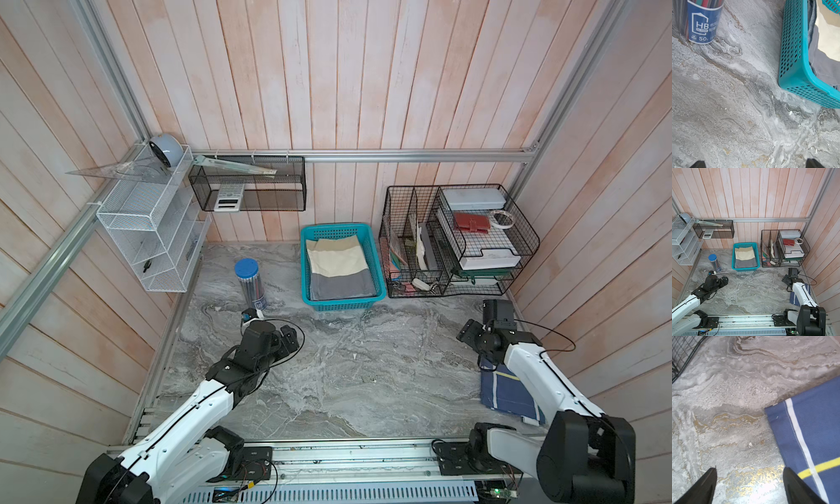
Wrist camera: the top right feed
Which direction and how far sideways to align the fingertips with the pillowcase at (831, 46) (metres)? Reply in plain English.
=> The lateral offset of the pillowcase at (831, 46) from the gripper fingertips is 0.204 m to the right.
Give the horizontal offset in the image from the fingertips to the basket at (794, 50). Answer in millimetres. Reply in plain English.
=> The left-right offset of the basket at (794, 50) with respect to the end effector is 76 mm to the right.
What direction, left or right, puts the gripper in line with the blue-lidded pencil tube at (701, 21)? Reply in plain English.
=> In the photo, the blue-lidded pencil tube at (701, 21) is found to the left of the gripper.
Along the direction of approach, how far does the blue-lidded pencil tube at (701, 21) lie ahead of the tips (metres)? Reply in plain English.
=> Along the gripper's pointing direction, the blue-lidded pencil tube at (701, 21) lies ahead of the fingertips by 0.125 m.
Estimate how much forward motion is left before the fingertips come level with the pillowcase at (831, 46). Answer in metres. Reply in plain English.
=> Along the tool axis, the pillowcase at (831, 46) sits beyond the tool tip by 0.265 m.
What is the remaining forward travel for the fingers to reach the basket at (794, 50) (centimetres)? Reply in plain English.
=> The forward distance from the fingertips along the tool axis to the basket at (794, 50) is 17.9 cm.
